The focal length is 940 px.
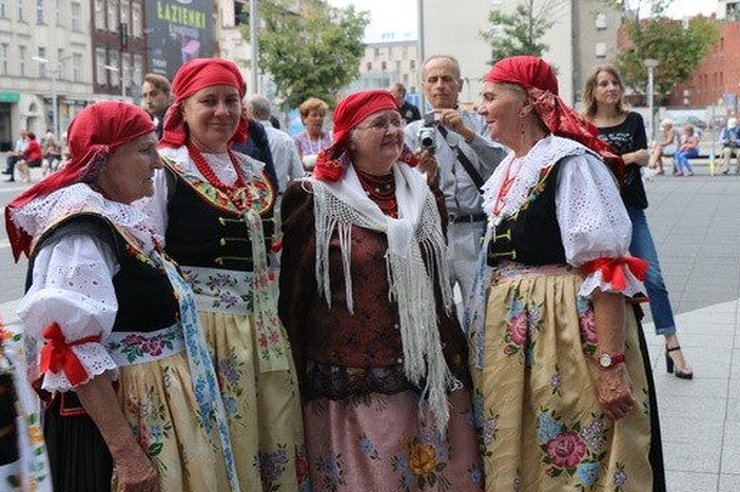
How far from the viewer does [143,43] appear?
6514 centimetres

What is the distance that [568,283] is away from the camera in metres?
3.06

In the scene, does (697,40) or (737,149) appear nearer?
(737,149)

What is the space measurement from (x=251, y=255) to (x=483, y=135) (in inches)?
65.0

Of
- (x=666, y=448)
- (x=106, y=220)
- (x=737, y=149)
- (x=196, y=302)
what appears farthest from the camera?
(x=737, y=149)

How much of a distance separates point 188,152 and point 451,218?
156cm

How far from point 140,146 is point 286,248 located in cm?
77

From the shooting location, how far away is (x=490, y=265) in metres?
3.31

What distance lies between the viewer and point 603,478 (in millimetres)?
3036

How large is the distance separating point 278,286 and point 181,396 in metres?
0.73

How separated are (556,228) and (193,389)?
49.8 inches

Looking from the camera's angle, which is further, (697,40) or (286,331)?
(697,40)

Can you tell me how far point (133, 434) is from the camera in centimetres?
256

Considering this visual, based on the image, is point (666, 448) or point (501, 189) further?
point (666, 448)

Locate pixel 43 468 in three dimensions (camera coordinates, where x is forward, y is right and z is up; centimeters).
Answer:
(158, -55, -38)

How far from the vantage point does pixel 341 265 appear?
3150 mm

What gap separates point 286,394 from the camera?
123 inches

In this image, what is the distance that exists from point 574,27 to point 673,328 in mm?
56476

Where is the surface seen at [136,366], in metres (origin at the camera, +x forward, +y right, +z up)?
(2.60, -0.65, -0.34)

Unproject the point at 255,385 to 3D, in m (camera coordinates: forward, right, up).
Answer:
(3.06, -0.37, -0.45)

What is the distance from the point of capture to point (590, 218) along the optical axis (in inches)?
116

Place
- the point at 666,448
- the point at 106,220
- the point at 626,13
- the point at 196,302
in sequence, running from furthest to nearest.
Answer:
the point at 626,13, the point at 666,448, the point at 196,302, the point at 106,220

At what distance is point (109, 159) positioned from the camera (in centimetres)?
263
